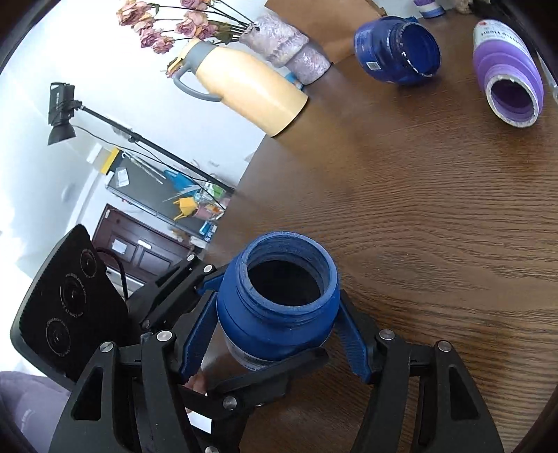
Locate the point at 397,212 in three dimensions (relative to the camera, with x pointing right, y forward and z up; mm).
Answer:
(88, 137, 17)

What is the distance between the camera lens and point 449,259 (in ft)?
0.304

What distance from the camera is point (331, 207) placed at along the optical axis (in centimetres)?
20.1

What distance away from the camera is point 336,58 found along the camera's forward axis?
1.287 feet

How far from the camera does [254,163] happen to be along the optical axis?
0.492 metres

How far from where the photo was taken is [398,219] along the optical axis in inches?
5.29

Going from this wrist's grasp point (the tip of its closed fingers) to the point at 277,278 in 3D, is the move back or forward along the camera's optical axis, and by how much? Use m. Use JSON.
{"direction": "back", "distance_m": 0.019}

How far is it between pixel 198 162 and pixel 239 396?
6.233 feet

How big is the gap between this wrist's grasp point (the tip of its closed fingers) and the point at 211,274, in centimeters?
4.9

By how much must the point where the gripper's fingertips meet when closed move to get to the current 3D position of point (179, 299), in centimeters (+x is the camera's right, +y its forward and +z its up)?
(-6.8, 0.4, -0.8)

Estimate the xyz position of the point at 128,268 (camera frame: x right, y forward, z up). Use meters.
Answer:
(-2.753, 3.294, -0.606)

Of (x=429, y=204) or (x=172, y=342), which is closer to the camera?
(x=172, y=342)

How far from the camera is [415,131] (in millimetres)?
147

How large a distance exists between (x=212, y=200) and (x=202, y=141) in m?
0.581

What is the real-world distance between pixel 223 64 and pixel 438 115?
0.409 metres

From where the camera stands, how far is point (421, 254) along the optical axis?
10.9cm

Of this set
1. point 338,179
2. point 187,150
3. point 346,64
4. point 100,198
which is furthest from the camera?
point 100,198

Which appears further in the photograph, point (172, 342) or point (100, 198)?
point (100, 198)

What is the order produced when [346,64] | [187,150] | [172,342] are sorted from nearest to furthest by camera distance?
[172,342]
[346,64]
[187,150]

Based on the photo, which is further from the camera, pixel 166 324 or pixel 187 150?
pixel 187 150

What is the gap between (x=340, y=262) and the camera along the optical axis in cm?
16.3

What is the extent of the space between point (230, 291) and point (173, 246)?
3987 mm

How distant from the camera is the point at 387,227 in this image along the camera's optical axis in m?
0.140

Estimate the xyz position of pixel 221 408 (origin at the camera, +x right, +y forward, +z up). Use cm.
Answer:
(-2.4, 6.9, -7.6)

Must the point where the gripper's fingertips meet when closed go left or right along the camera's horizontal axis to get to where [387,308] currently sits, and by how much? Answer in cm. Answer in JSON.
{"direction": "right", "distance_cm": 6.7}

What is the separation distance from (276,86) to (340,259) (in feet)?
1.316

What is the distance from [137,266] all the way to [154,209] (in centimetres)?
173.5
